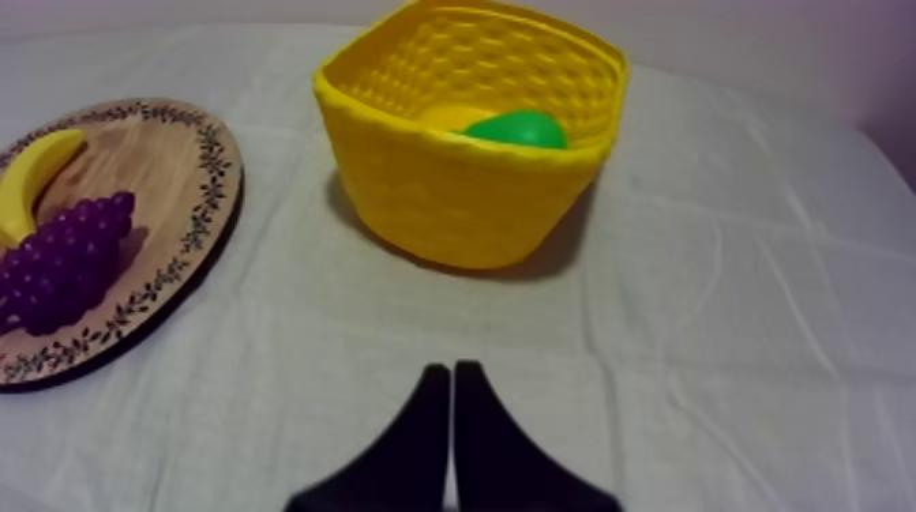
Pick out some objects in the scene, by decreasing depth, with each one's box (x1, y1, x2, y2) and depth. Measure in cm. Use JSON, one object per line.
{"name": "yellow basket", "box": [315, 0, 628, 268], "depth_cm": 40.2}
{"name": "green plastic fruit", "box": [463, 110, 567, 148], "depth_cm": 38.1}
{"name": "round wooden plate", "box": [0, 99, 243, 391], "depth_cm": 36.6}
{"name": "yellow banana", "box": [0, 129, 86, 249], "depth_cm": 31.3}
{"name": "purple grape bunch", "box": [0, 192, 135, 336], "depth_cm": 24.7}

